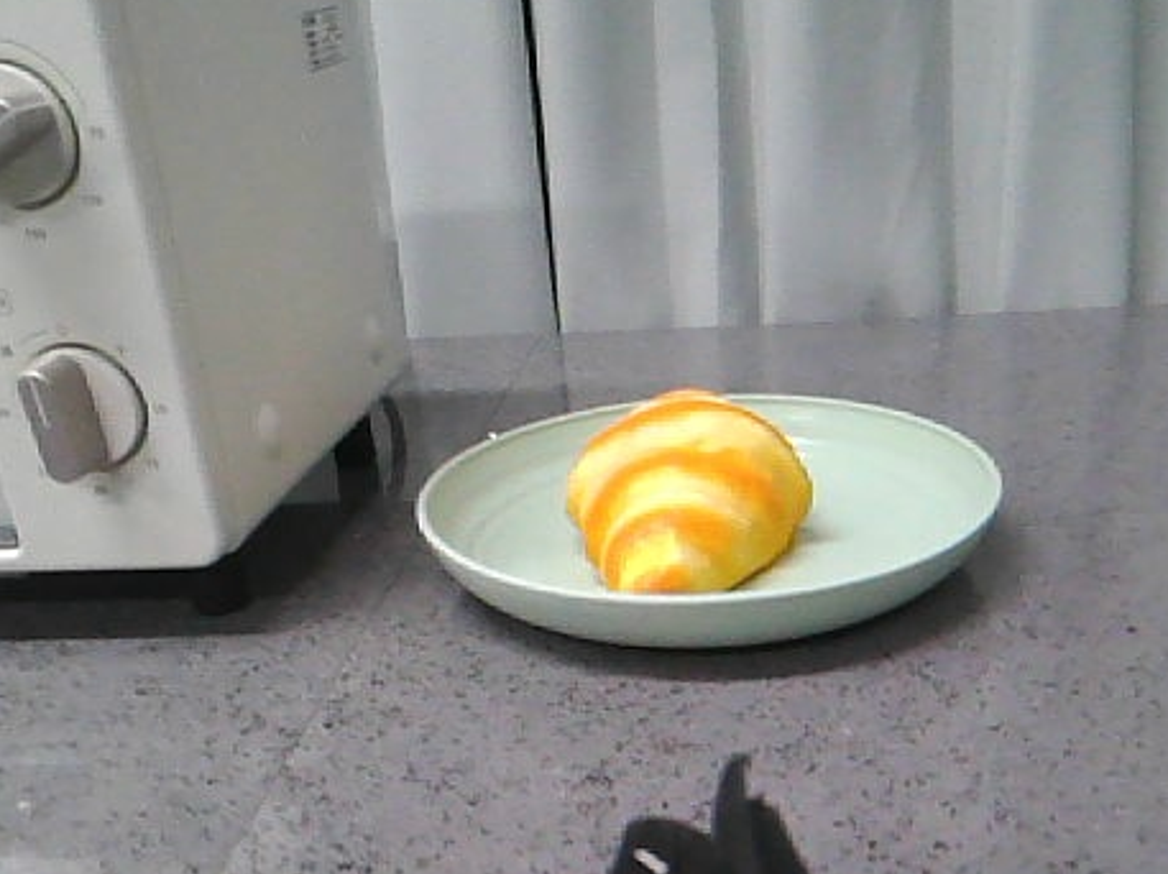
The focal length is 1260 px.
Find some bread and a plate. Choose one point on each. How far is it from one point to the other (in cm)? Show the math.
Bread: pixel (686, 494), depth ≈ 39.0 cm
Plate: pixel (908, 491), depth ≈ 46.1 cm
Difference across the image ≈ 8.2 cm
Depth difference = 46.1 − 39.0 = 7.1 cm
Distance = √(difference across the image² + depth difference²) = √(8.2² + 7.1²) = 10.8 cm
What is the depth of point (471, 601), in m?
0.417
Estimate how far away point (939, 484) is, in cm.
45.2
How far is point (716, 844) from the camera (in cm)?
10.5
